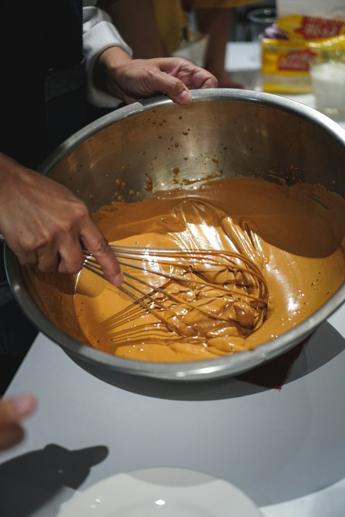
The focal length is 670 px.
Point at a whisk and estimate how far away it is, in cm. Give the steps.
Location: (189, 288)
Edges: (84, 265), (267, 301)
Span in pixels = sqrt((267 - 84)**2 + (301 - 265)**2) = 187 px
Real span ~ 20.0 cm
Distance from the camera = focal length * real span / span in pixels = 670 * 20.0 / 187 = 71.7 cm
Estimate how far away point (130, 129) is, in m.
0.781
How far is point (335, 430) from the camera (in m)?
0.614
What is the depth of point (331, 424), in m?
0.617
